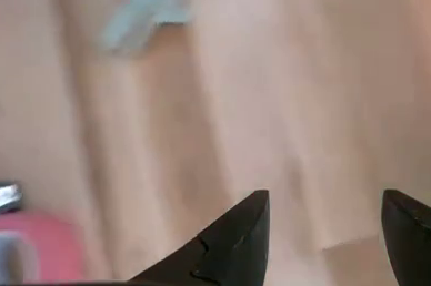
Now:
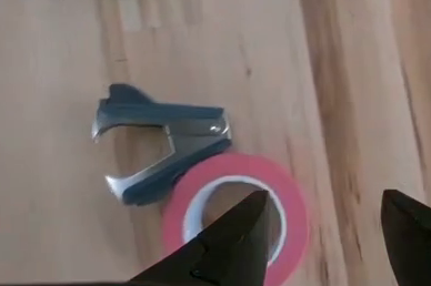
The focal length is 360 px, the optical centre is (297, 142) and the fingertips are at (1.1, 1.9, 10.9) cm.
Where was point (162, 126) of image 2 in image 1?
out of view
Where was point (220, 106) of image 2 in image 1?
[14, 178]
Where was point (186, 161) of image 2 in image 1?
out of view
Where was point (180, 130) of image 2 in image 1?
out of view
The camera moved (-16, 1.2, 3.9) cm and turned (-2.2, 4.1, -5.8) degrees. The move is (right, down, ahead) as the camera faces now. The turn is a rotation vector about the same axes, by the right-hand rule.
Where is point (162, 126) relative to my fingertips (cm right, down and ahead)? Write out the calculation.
In image 1: out of view, so can't triangulate
Estimated depth ≈ 15.6 cm
Right of the camera = (x - centre x) * depth / focal length = (162 - 297) * 15.6 / 360 = -5.8 cm
Down from the camera = (y - centre y) * depth / focal length = (126 - 142) * 15.6 / 360 = -0.7 cm
From the fingertips = (right, down, depth) - fingertips = (-5.8, -0.7, 15.6) - (1.1, 1.9, 10.9) = (-6.9, -2.6, 4.7) cm
Between the fingers? no
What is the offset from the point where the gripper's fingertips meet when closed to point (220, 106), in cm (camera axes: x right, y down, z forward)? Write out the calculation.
In image 1: (14, 178)
Lens distortion: small
Without the rotation = (14, 178) rotated by (2.2, -4.1, 5.8) degrees = (-31, 134)
Shift in x = -31 - 220 = -251 px
Pixels from centre = -31 - 297 = -328 px
Depth = (focal length * move right - pixels from centre * move ahead) / shift = (360 * (-16) - (-328) * 3.9) / (-251) = (-5760 - (-1279.2)) / (-251) = -4480.8 / (-251) = 17.9 cm
Right of the camera = (x - centre x) * depth / focal length = (220 - 297) * 17.9 / 360 = -3.8 cm
Down from the camera = (y - centre y) * depth / focal length = (106 - 142) * 17.9 / 360 = -1.8 cm
From the fingertips = (right, down, depth) - fingertips = (-3.8, -1.8, 17.9) - (1.1, 1.9, 10.9) = (-4.9, -3.7, 7.0) cm
Between the fingers? no
